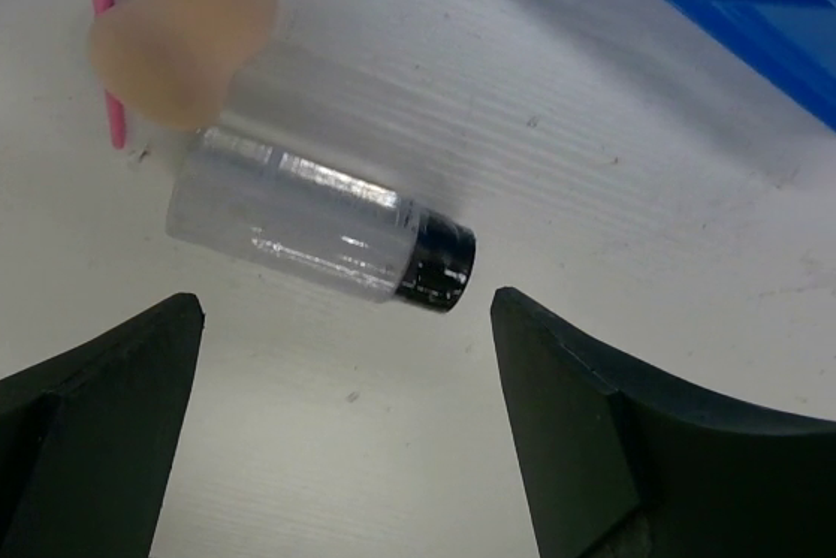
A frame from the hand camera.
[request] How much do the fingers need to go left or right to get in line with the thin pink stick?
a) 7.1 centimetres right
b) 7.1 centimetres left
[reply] b) 7.1 centimetres left
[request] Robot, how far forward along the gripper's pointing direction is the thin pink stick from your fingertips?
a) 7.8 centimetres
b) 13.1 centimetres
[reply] a) 7.8 centimetres
